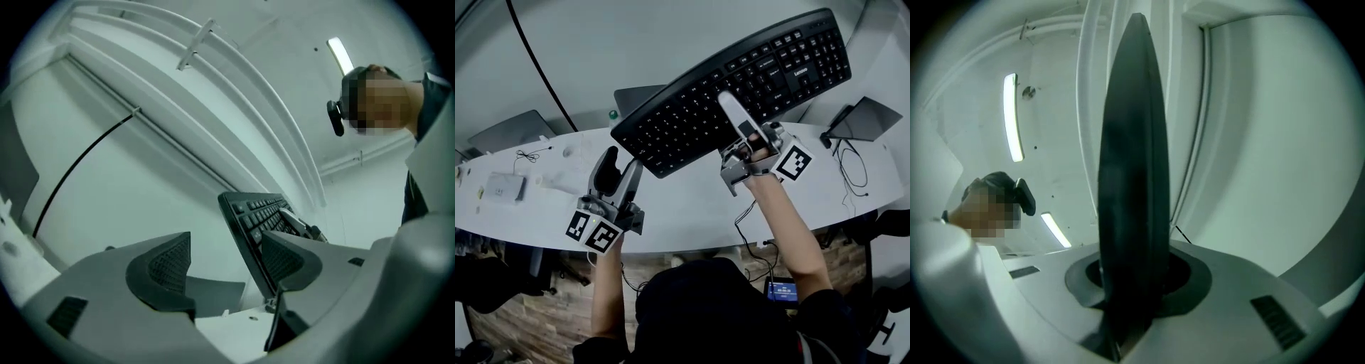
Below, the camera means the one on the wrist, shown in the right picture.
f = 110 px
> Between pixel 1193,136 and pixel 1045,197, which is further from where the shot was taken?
Pixel 1045,197.
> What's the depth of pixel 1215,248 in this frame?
644mm.
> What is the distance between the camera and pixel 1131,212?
51mm.
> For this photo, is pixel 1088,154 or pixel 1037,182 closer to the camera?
Pixel 1088,154.
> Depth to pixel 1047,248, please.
2412mm.
